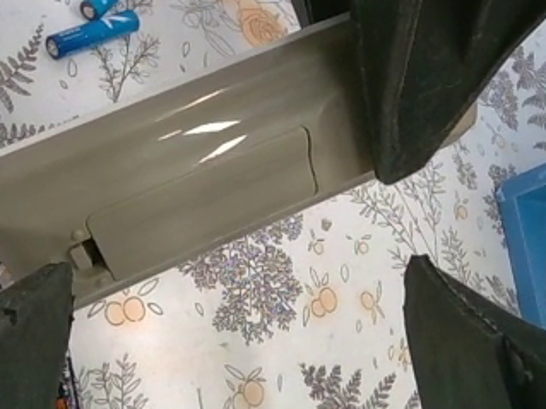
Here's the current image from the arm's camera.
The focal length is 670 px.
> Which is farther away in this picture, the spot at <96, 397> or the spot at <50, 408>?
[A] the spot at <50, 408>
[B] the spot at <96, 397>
[B]
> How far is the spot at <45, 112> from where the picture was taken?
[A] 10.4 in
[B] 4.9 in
[A]
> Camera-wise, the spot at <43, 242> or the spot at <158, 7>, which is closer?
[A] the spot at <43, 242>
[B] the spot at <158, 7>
[A]
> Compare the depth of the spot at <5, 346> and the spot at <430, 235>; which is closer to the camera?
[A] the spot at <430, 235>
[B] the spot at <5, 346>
[B]
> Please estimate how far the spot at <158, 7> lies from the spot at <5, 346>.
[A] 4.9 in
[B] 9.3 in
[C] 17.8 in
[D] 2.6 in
[B]
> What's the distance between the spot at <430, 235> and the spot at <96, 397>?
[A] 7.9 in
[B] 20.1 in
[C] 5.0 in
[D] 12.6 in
[A]
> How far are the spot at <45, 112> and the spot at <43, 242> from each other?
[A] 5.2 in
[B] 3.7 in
[A]
